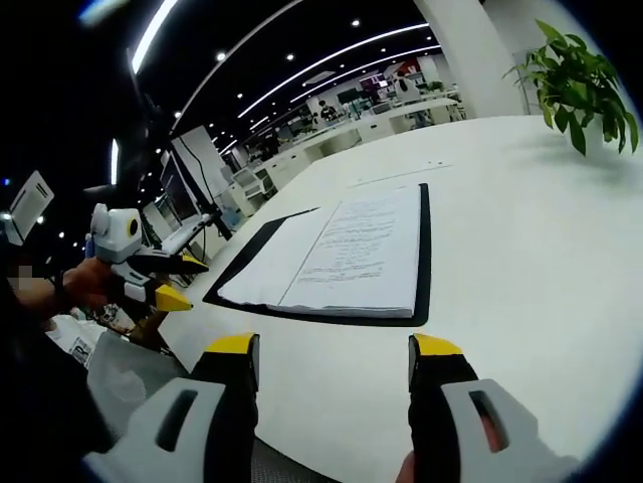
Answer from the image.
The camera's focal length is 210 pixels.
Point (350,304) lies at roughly 9.3 inches from the camera.
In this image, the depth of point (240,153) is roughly 190.3 inches.
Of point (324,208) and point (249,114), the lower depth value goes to point (324,208).
